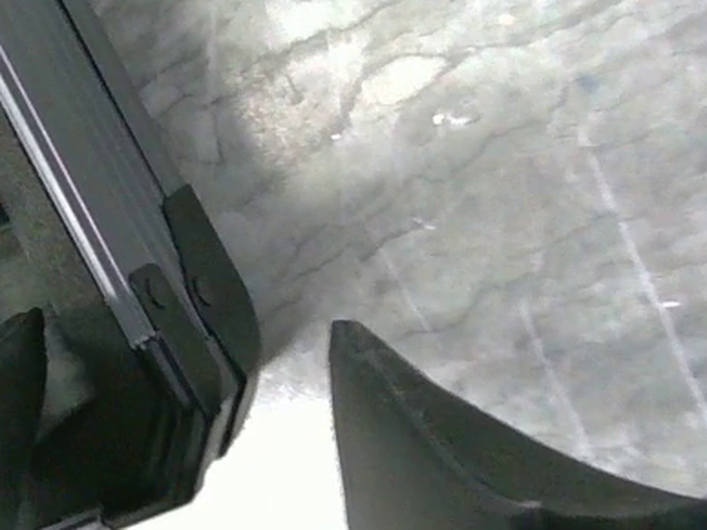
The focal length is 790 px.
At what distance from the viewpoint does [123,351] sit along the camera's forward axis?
12.3 centimetres

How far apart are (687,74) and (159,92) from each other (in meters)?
0.102

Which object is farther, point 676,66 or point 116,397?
point 676,66

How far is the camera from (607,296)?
0.164m

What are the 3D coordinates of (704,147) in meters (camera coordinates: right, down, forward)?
(0.062, -0.022, 0.155)

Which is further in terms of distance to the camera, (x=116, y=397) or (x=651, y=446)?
(x=651, y=446)

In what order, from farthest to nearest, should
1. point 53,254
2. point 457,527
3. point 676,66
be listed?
point 676,66
point 53,254
point 457,527

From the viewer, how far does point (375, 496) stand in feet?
0.351

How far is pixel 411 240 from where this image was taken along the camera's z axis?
0.166 m

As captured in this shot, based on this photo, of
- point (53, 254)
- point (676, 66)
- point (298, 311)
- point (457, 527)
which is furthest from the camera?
point (298, 311)

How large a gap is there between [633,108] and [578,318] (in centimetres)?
4.1

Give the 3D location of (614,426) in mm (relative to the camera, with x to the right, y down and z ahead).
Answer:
(50, 32, 169)

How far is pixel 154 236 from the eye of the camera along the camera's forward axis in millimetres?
136

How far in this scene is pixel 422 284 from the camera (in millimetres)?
168

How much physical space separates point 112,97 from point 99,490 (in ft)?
0.233

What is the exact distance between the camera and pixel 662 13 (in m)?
0.151

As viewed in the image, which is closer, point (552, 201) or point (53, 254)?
point (53, 254)

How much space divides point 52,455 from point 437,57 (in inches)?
4.06

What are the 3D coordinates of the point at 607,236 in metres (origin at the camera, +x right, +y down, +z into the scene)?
(0.047, -0.006, 0.161)

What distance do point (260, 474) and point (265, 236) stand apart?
0.056 m

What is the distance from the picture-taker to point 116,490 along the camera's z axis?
5.07 inches

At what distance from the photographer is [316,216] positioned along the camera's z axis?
0.168 meters
